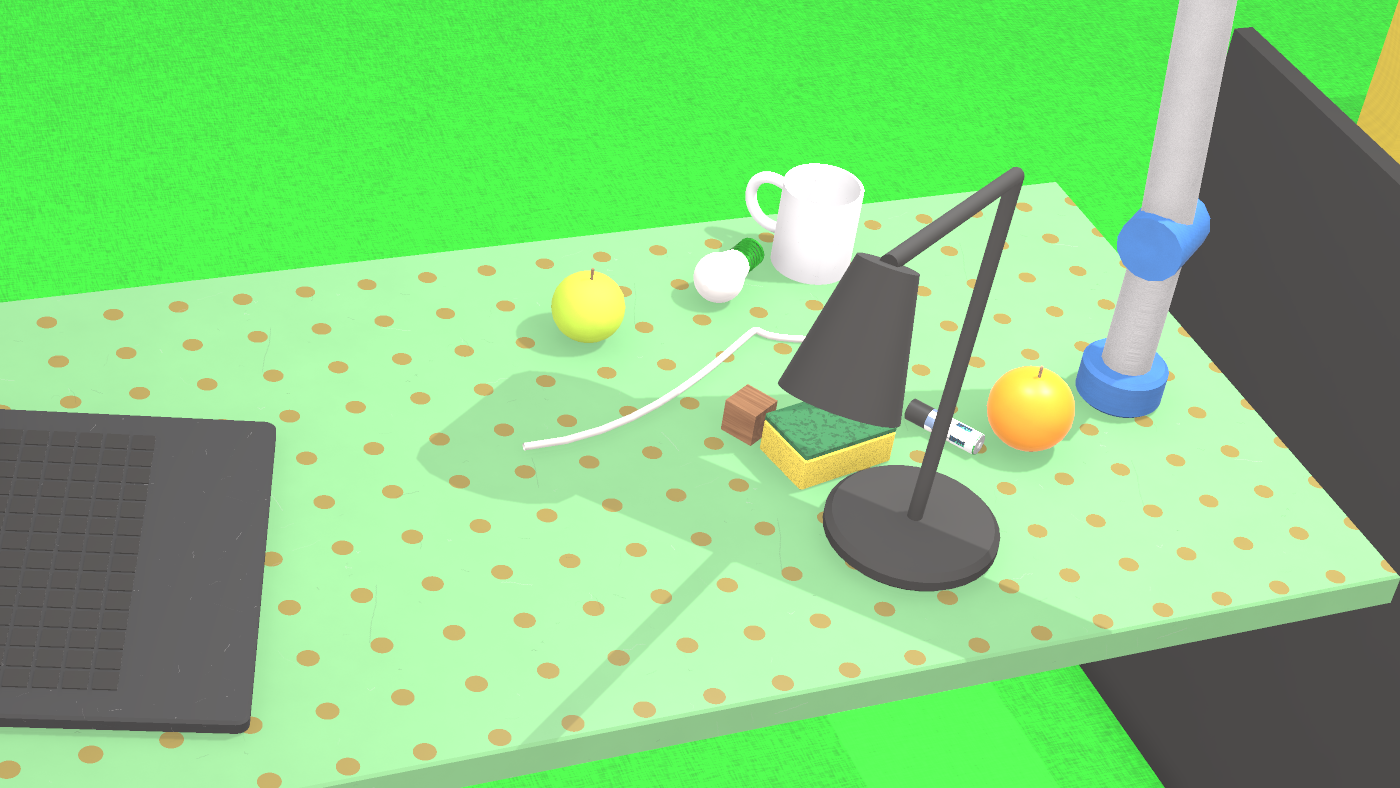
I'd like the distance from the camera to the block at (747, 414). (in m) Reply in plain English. The depth of the block at (747, 414) is 1.87m.
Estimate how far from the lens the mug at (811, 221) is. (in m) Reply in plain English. From the lens, the mug at (811, 221) is about 2.03m away.
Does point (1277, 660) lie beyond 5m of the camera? no
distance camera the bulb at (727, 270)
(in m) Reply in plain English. Measured from the camera, the bulb at (727, 270) is 2.00m away.
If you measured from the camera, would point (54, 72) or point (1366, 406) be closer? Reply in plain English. Checking point (54, 72) against point (1366, 406), the one with less depth is point (1366, 406).
